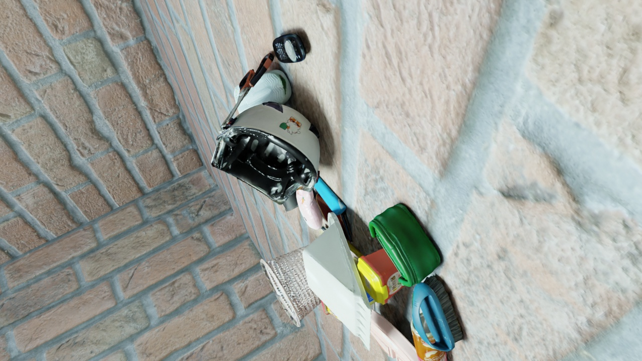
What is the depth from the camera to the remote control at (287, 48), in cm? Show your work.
Edges: (273, 48), (305, 48)
Real size across the line of sight ≈ 6.0 cm
Apparent size = 305 − 273 = 32 px
Focal length ≈ 460 px
Distance = focal length × real size / apparent size = 460 × 6.0 / 32 = 86.2 cm
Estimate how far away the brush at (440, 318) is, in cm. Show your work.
Edges: (420, 282), (446, 351)
Real size across the line of sight ≈ 12.9 cm
Apparent size = √((446 − 420)² + (351 − 282)²) = 74 px
Distance = focal length × real size / apparent size = 460 × 12.9 / 74 = 80.2 cm
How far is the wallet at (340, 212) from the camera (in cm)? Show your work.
Edges: (328, 189), (352, 241)
Real size across the line of sight ≈ 14.2 cm
Apparent size = √((352 − 328)² + (241 − 189)²) = 57 px
Distance = focal length × real size / apparent size = 460 × 14.2 / 57 = 114.6 cm
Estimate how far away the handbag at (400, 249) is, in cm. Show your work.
Edges: (385, 210), (426, 277)
Real size across the line of sight ≈ 13.4 cm
Apparent size = √((426 − 385)² + (277 − 210)²) = 79 px
Distance = focal length × real size / apparent size = 460 × 13.4 / 79 = 78.0 cm
